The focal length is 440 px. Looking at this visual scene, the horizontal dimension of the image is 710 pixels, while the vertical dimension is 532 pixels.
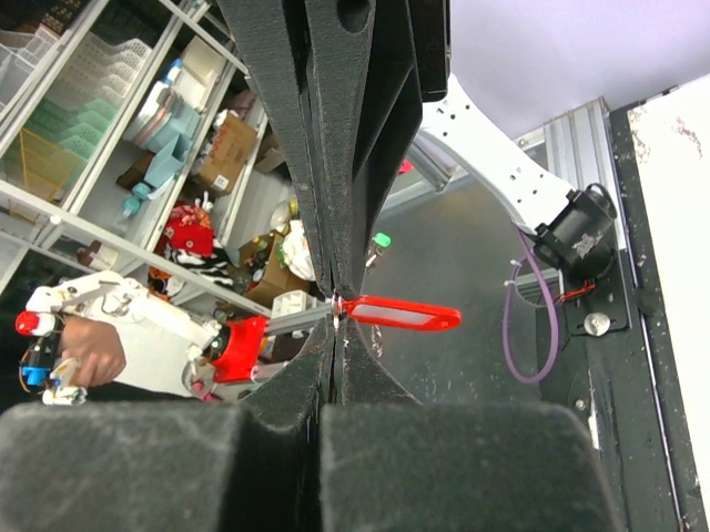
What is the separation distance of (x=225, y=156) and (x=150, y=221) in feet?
1.761

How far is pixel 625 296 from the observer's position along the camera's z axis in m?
0.527

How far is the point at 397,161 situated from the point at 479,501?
14.0 centimetres

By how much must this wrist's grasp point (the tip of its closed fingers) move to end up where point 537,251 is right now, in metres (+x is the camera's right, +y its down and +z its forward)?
(0.215, -0.040, 0.356)

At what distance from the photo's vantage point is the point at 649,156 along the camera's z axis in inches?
23.23

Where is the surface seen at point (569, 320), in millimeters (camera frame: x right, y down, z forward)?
(274, 68, 562)

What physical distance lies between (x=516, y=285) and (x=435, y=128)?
300 millimetres

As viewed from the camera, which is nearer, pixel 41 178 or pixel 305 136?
pixel 305 136

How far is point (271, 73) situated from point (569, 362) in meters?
0.541

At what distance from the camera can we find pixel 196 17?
214.4cm

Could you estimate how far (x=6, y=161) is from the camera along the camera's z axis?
62.72 inches

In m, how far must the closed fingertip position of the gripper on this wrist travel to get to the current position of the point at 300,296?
1.940

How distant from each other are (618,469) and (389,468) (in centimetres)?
54.8

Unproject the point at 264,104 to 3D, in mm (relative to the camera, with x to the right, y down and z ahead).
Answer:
(-26, -45, 119)

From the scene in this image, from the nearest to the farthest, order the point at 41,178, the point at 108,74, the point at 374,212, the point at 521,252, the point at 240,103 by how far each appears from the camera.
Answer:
1. the point at 374,212
2. the point at 521,252
3. the point at 41,178
4. the point at 108,74
5. the point at 240,103

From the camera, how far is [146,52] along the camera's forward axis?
216.7 centimetres

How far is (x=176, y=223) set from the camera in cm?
194.6

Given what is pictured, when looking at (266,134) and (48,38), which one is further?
(266,134)

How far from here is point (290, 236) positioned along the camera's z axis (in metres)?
2.154

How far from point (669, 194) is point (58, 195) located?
1.955 metres

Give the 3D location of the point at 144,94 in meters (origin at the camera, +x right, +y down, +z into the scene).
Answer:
(-1.017, -0.829, 2.056)

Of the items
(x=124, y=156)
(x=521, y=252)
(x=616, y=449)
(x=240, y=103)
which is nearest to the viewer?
(x=616, y=449)

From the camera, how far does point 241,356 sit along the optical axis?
991 mm

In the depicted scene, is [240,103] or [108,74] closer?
[108,74]

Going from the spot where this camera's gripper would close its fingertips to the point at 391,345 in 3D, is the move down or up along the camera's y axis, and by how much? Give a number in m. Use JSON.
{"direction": "down", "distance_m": 0.115}

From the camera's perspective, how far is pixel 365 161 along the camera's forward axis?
136mm

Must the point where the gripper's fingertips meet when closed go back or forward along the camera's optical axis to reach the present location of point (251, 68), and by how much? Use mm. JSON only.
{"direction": "back", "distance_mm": 33}
